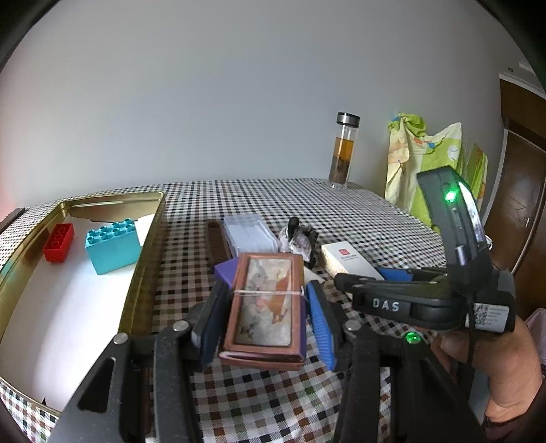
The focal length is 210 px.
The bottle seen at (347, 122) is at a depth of 0.460 meters.
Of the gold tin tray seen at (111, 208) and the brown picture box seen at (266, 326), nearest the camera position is the brown picture box.
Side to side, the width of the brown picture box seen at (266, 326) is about 0.038 meters.
